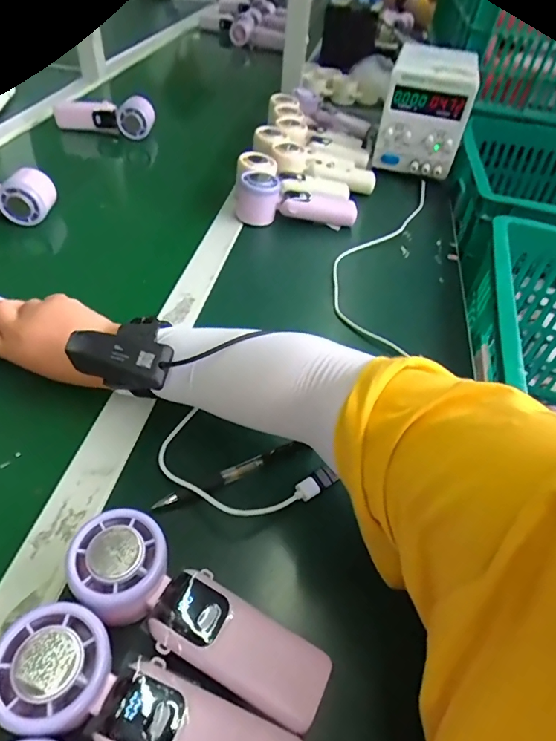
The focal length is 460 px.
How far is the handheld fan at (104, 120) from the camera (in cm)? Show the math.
Endpoints: (54, 118), (155, 118)
True span ~ 18.2 cm
Apparent span = 155 - 54 = 101 px
Distance from the camera = focal length * true span / apparent span = 460 * 18.2 / 101 = 82.9 cm
